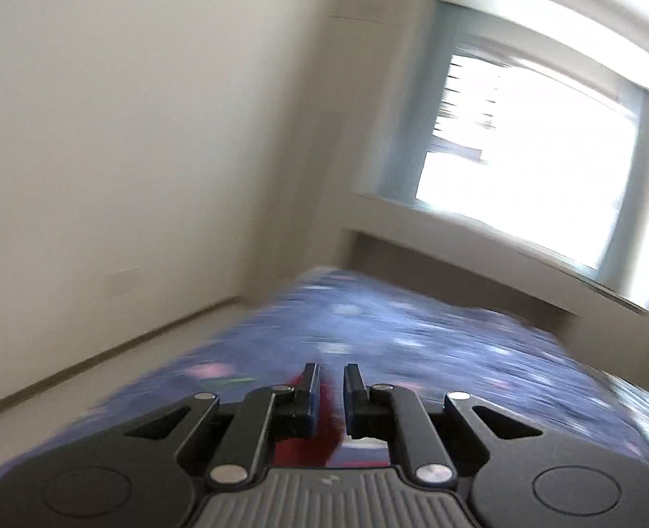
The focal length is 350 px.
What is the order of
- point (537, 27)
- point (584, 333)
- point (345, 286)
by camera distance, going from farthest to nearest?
point (537, 27) > point (584, 333) > point (345, 286)

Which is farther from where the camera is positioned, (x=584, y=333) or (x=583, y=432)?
(x=584, y=333)

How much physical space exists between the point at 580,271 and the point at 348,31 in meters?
2.157

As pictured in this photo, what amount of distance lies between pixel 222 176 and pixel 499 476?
1.686 meters

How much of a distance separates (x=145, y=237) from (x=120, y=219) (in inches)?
6.49

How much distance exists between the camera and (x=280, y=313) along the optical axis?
2.612ft

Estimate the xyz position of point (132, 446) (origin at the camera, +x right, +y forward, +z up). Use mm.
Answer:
(-42, 60, -39)

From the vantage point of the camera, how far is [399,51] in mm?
1687

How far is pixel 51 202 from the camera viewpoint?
78.9 centimetres

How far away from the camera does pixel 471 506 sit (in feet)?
0.152

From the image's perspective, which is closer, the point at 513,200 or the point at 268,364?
the point at 268,364

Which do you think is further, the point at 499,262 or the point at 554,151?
the point at 554,151

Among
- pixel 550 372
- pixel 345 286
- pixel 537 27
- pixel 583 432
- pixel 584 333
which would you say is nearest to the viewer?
pixel 583 432

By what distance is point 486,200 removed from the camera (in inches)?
87.62

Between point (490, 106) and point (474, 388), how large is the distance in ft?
7.303

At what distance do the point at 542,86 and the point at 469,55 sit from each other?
60.4 centimetres

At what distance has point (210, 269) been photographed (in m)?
1.746

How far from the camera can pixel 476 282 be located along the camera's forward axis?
1834 mm

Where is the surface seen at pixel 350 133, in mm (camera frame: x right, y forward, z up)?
(140, 1827, 717)

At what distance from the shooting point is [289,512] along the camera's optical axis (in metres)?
0.047

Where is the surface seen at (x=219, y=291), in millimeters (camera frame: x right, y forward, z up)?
(-588, 1887, -146)

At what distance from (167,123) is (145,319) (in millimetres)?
811

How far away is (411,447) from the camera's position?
6.7 cm
